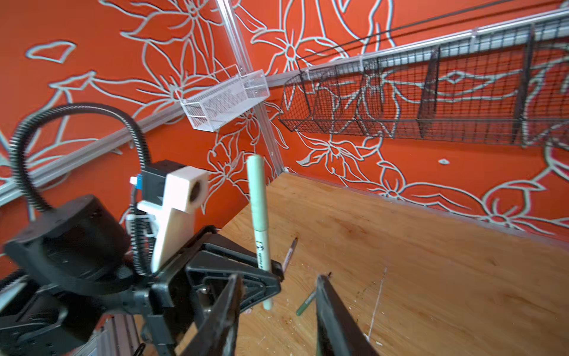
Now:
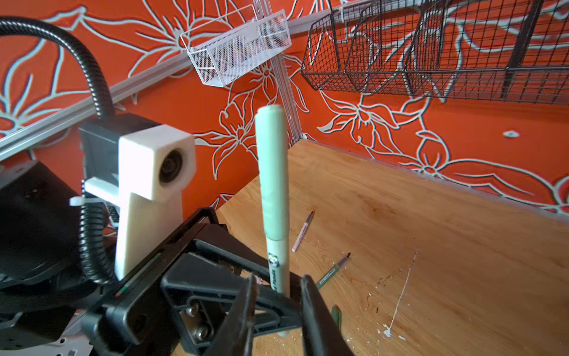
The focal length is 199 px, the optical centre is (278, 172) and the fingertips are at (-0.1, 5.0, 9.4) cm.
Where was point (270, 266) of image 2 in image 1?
[257, 251]
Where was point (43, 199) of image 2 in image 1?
[98, 219]
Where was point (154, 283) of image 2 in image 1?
[181, 268]
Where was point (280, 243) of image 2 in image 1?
[264, 233]
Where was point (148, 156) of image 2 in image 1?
[185, 184]
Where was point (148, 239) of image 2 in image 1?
[174, 243]
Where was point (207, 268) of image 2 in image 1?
[216, 258]
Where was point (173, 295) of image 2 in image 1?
[193, 278]
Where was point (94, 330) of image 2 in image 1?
[144, 298]
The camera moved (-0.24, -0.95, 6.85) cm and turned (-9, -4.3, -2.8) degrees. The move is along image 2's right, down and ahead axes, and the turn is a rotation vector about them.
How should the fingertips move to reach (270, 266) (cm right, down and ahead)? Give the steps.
Match in image 1: (257, 251)
Lens distortion: small
Corrected for the turn = (257, 251) rotated by (9, 4.3, 2.8) degrees = (270, 216)
Disparity in y = 216 - 266 = -50 px
Pixels from centre = 216 - 172 = 44 px
Depth = (focal length · move down - pixels from centre · move ahead) / disparity = (199 · (-0.95) - 44 · 6.85) / (-50) = (-189.05 - 301.4) / (-50) = -490.45 / (-50) = 9.8 cm
Right of the camera ≈ -0.4 cm
Down from the camera ≈ 4.3 cm
From the fingertips = (right, down, depth) - fingertips = (-0.4, 4.3, 9.8) - (-0.1, 5.0, 9.4) = (-0.3, -0.7, 0.4) cm
Between the fingers? maybe
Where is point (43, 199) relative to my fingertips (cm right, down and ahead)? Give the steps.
Match in image 1: (98, 219)
Lens distortion: small
Corrected for the turn = (98, 219) rotated by (9, 4.3, 2.8) degrees = (125, 177)
Disparity in x = 125 - 43 = 82 px
Pixels from centre = 125 - 278 = -153 px
Depth = (focal length · move right - pixels from centre · move ahead) / disparity = (199 · (-0.24) - (-153) · 6.85) / 82 = (-47.76 - (-1048.05)) / 82 = 1000.29 / 82 = 12.2 cm
Right of the camera = (x - centre x) · depth / focal length = (43 - 278) · 12.2 / 199 = -14.4 cm
Down from the camera = (y - centre y) · depth / focal length = (199 - 172) · 12.2 / 199 = 1.7 cm
From the fingertips = (right, down, depth) - fingertips = (-14.4, 1.7, 12.2) - (-0.1, 5.0, 9.4) = (-14.3, -3.3, 2.8) cm
Between the fingers? no
